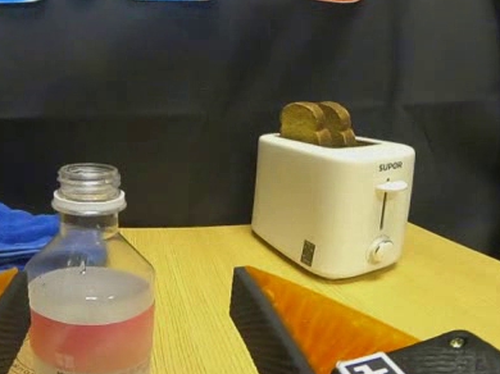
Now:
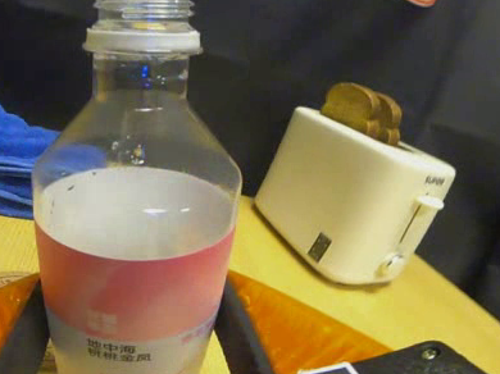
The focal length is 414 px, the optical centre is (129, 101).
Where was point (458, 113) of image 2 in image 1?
[424, 86]
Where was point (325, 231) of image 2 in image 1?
[307, 237]
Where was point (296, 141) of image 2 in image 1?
[267, 165]
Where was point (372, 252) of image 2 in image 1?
[355, 245]
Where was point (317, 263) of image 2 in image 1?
[310, 266]
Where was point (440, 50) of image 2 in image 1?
[387, 33]
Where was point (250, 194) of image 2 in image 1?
[244, 223]
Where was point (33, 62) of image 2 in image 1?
[24, 159]
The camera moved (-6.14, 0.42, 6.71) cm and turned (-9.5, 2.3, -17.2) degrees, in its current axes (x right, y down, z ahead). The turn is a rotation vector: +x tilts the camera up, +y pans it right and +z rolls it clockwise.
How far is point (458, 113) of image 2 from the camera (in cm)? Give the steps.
Same point in image 1: (424, 86)
Lens distortion: too large to triangulate
Estimated depth ~ 52.2 cm
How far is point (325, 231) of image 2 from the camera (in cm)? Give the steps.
Same point in image 1: (307, 237)
Lens distortion: too large to triangulate
Estimated depth ~ 35.2 cm
